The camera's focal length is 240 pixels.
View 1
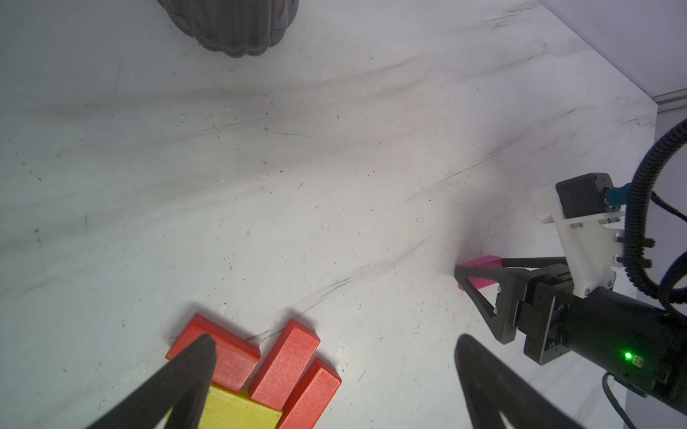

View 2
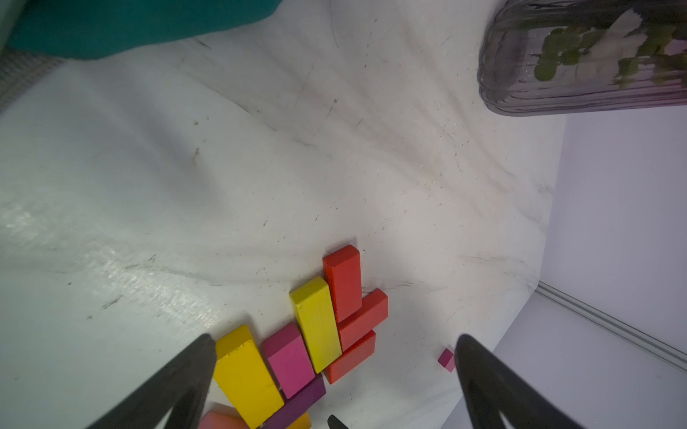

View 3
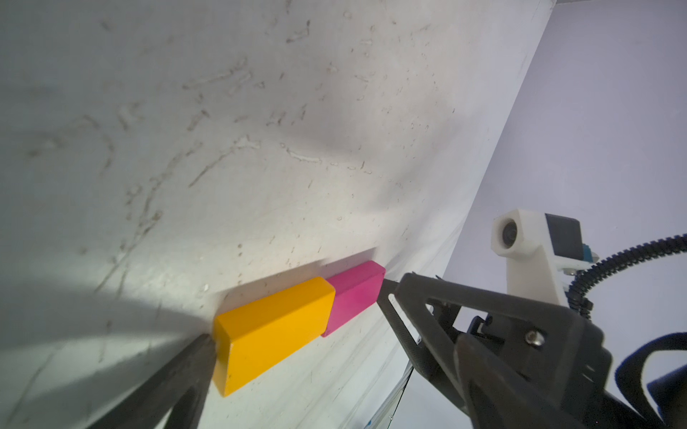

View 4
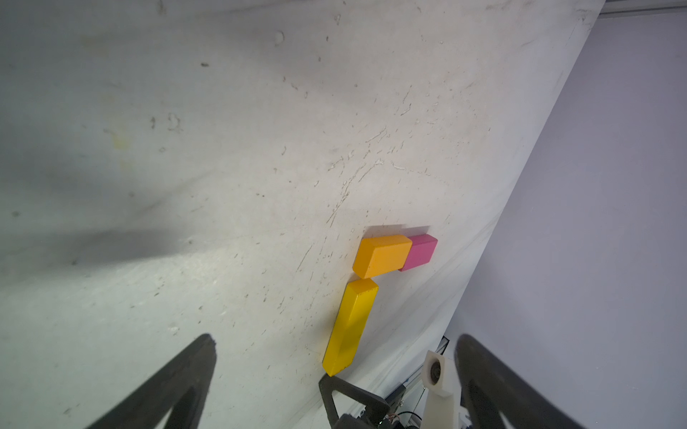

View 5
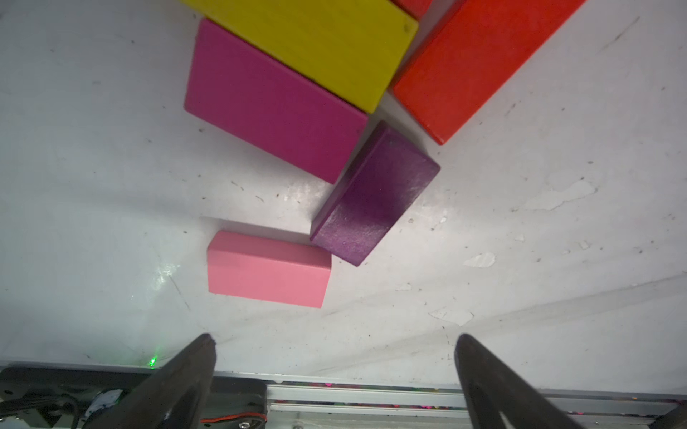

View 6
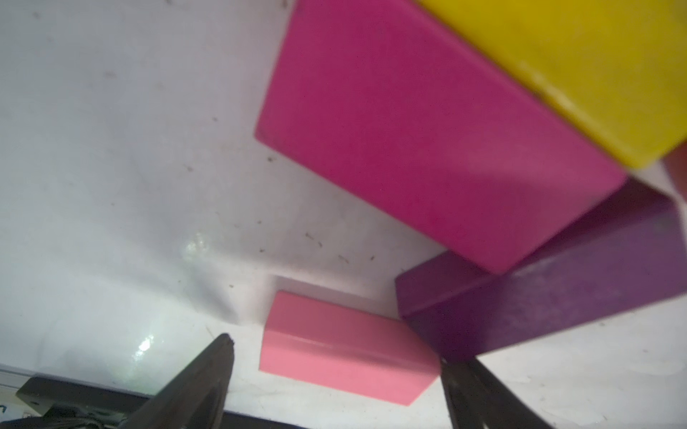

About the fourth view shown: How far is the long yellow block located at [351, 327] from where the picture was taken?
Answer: 21.9 centimetres
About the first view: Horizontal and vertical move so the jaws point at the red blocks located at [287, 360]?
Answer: 4.2 centimetres to the left; 10.5 centimetres down
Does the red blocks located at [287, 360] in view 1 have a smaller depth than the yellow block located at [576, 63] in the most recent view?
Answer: no
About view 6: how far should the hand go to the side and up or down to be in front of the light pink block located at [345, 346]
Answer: 0.2 centimetres to the right; 1.7 centimetres up
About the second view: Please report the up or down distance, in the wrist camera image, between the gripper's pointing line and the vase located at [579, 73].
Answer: 9.3 centimetres up
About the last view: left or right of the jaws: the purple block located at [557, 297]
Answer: right
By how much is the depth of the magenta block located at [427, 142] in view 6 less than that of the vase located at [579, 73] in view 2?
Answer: 13.7 centimetres
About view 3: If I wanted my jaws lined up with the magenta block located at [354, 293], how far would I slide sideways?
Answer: 1.1 centimetres to the right
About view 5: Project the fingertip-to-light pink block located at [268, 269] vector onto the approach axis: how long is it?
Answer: 3.2 centimetres
